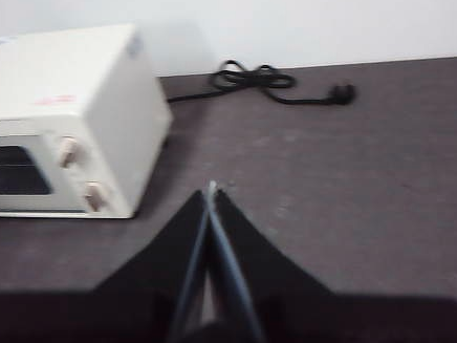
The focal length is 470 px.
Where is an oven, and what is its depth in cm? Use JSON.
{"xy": [14, 126], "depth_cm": 54.4}
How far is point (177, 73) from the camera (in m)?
0.91
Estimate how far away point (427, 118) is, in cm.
68.2
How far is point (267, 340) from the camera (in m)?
0.07
